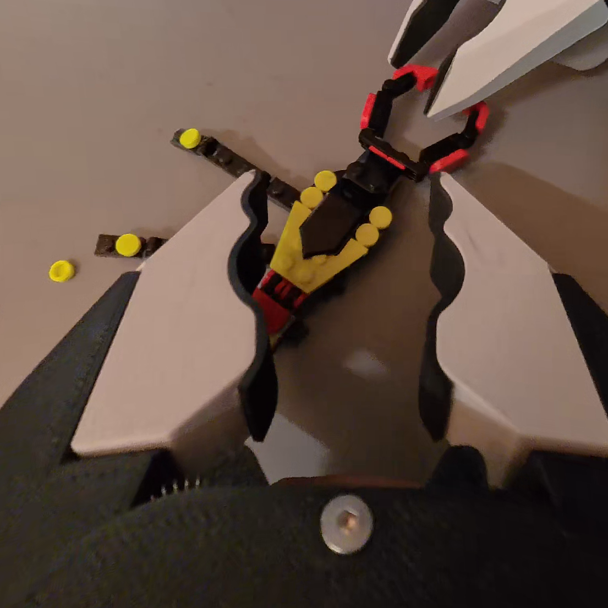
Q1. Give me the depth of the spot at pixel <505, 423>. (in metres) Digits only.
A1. 0.066

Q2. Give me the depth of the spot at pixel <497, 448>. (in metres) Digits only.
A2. 0.068

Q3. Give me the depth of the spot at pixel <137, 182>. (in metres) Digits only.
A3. 0.184

